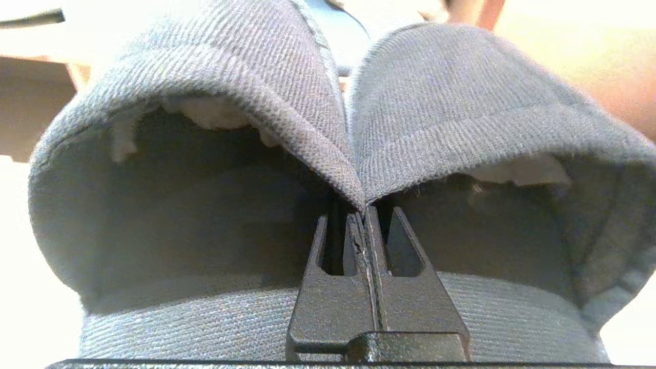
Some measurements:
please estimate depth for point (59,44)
I'd estimate 658 mm.
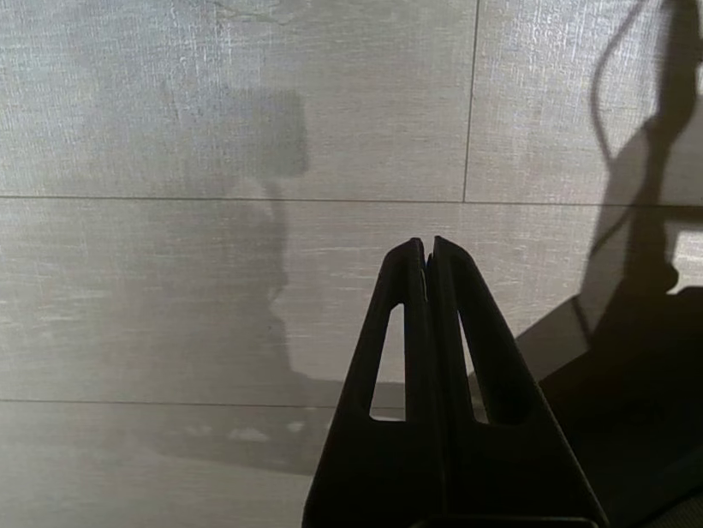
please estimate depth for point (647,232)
I'd estimate 427 mm.
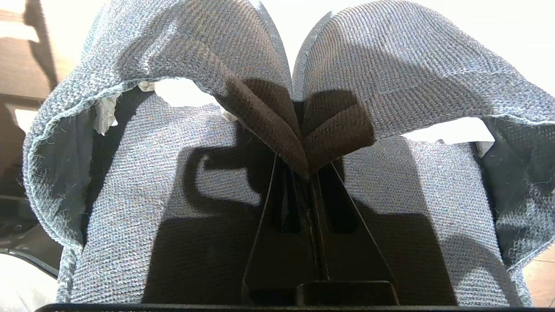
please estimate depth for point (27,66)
I'd estimate 404 mm.
